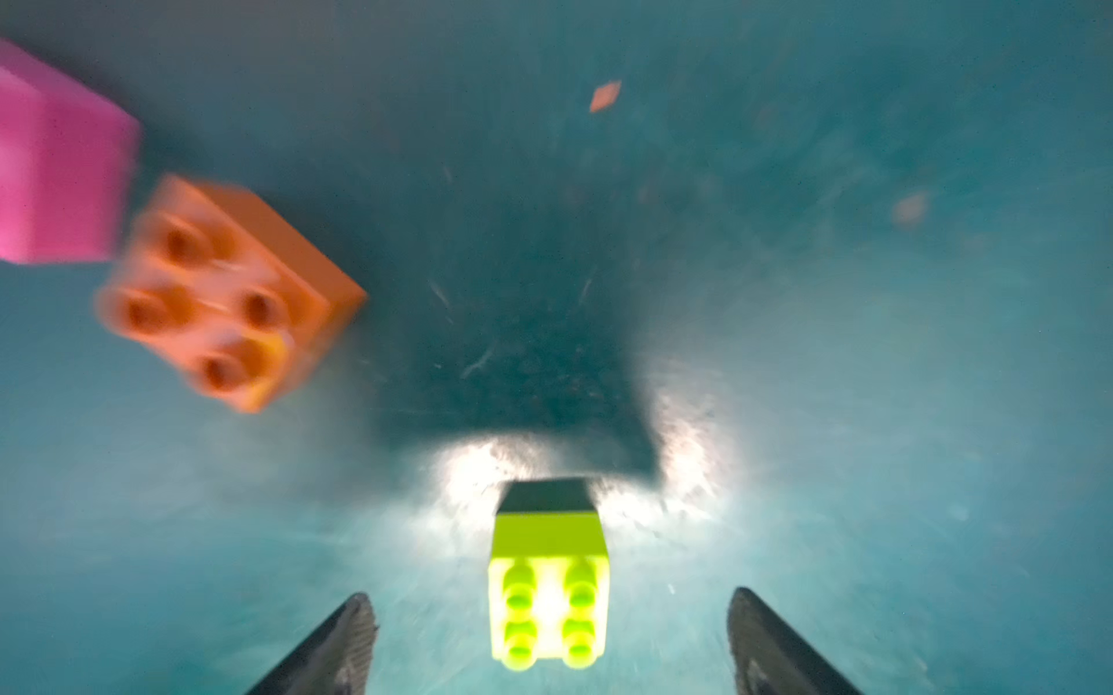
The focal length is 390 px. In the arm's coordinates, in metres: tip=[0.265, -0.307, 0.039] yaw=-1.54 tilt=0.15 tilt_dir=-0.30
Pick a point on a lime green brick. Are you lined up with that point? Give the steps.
Lime green brick: pixel (545, 542)
Going straight down, the gripper lands at: (551, 556)
Offset right in the picture: about -0.001 m
Offset up in the picture: about 0.000 m
Picture right, in the arm's axes = (cos(yaw), sin(yaw)) = (cos(-1.54), sin(-1.54)) = (0.031, -1.000)
Picture up, in the arm's axes = (-sin(yaw), cos(yaw)) = (1.000, 0.031)
Move = offset right * picture right + offset up * picture up = -0.001 * (0.031, -1.000) + 0.000 * (1.000, 0.031) = (0.000, 0.001) m
New position = tip + move = (0.265, -0.307) + (0.000, 0.001) = (0.265, -0.306) m
Distance to move = sqrt(0.000^2 + 0.001^2) = 0.001 m
Lined up (within 0.02 m)? 0.001 < 0.02, so yes
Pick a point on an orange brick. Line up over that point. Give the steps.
Orange brick: pixel (228, 295)
Going straight down, the gripper lands at: (551, 556)
Offset right in the picture: about -0.068 m
Offset up in the picture: about 0.064 m
Picture right, in the arm's axes = (cos(yaw), sin(yaw)) = (cos(-1.54), sin(-1.54)) = (0.031, -1.000)
Picture up, in the arm's axes = (-sin(yaw), cos(yaw)) = (1.000, 0.031)
Move = offset right * picture right + offset up * picture up = -0.068 * (0.031, -1.000) + 0.064 * (1.000, 0.031) = (0.062, 0.070) m
New position = tip + move = (0.265, -0.307) + (0.062, 0.070) = (0.327, -0.237) m
Distance to move = sqrt(0.062^2 + 0.070^2) = 0.094 m
Lined up already (within 0.02 m)? 0.094 >= 0.02, so no
